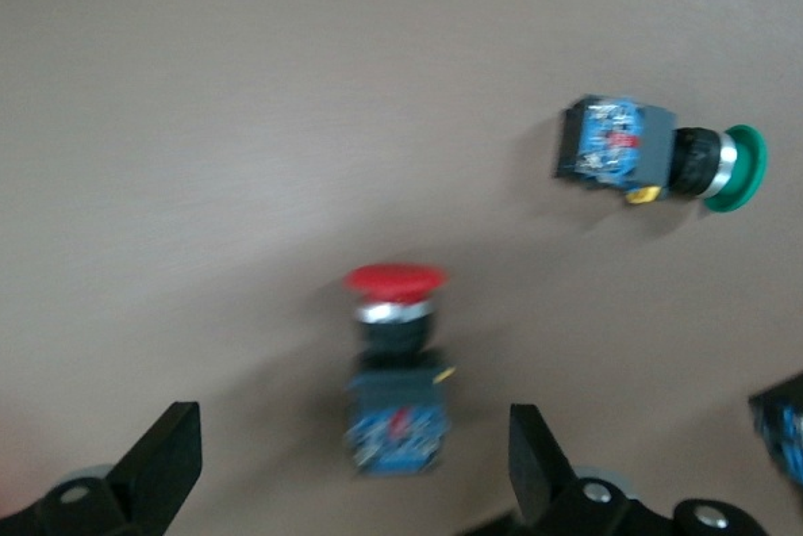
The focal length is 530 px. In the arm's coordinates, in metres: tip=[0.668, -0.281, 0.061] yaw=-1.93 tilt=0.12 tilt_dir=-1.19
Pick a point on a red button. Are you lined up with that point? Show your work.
Red button: pixel (398, 375)
Going straight down, the gripper lands at: (354, 377)
Offset right in the picture ≈ 0.017 m
Offset up in the picture ≈ 0.000 m
Picture right, in the arm's axes = (cos(yaw), sin(yaw)) = (cos(-1.93), sin(-1.93)) = (-0.352, -0.936)
Picture up, in the arm's axes = (-sin(yaw), cos(yaw)) = (0.936, -0.352)
Move = offset right × picture right + offset up × picture up = 0.017 × (-0.352, -0.936) + 0.000 × (0.936, -0.352) = (-0.006, -0.016) m
Target = tip + move = (0.668, -0.281) + (-0.006, -0.016) = (0.662, -0.297) m
Length of the move = √((-0.006)² + (-0.016)²) = 0.017 m
Lined up (within 0.02 m)? 0.017 < 0.02, so yes
